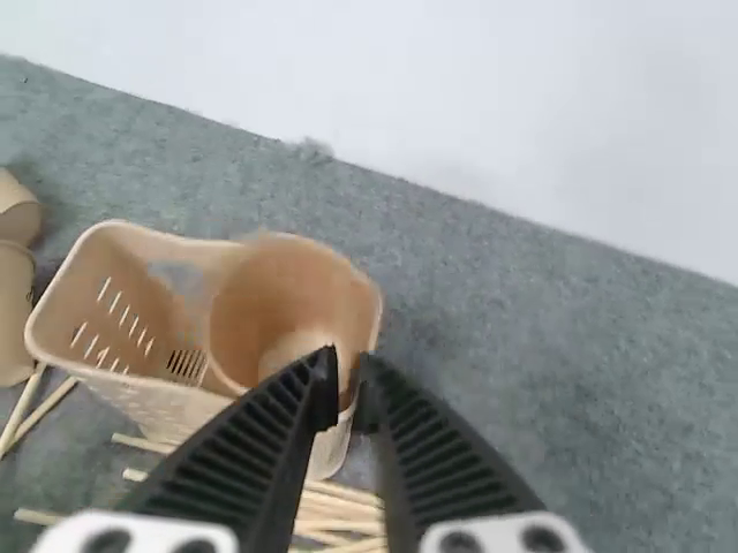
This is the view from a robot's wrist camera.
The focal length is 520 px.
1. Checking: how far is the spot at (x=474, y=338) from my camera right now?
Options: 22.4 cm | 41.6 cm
41.6 cm
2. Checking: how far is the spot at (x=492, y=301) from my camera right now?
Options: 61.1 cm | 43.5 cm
43.5 cm
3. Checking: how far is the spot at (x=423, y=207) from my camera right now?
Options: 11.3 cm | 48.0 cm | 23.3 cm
48.0 cm
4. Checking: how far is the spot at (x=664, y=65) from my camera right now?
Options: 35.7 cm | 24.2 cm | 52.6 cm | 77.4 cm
35.7 cm
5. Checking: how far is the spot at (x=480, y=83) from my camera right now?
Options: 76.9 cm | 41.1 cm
41.1 cm
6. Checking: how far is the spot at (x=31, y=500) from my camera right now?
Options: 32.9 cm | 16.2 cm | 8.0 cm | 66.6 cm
32.9 cm
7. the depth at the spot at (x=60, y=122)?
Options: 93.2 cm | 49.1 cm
49.1 cm
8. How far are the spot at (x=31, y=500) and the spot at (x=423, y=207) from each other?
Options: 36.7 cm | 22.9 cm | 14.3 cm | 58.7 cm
36.7 cm
